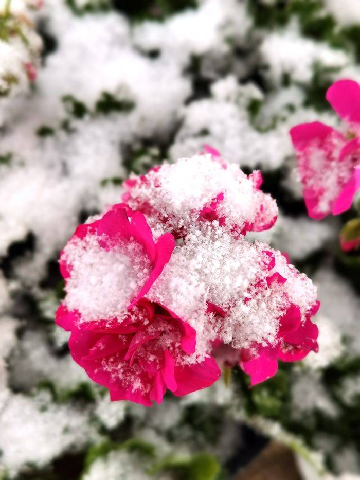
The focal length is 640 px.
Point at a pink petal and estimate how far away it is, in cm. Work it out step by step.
Position in the image: (318, 162)
Edges: (315, 122), (323, 217)
Apparent size = √((323 - 315)² + (217 - 122)²) = 95 px
Physical size ≈ 2.8 cm
Depth = focal length × physical size / apparent size = 640 × 2.8 / 95 = 18.9 cm
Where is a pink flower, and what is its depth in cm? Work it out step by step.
Position in the image: (141, 354)
Edges: (57, 321), (219, 372)
Apparent size = √((219 - 57)² + (372 - 321)²) = 170 px
Physical size ≈ 4.0 cm
Depth = focal length × physical size / apparent size = 640 × 4.0 / 170 = 15.1 cm
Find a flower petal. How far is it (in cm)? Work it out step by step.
Position in the image: (196, 376)
Edges: (173, 392), (217, 366)
Apparent size = √((217 - 173)² + (392 - 366)²) = 51 px
Physical size ≈ 1.2 cm
Depth = focal length × physical size / apparent size = 640 × 1.2 / 51 = 15.1 cm
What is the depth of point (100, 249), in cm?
15.8
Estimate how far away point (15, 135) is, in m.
0.249
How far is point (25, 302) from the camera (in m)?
0.232
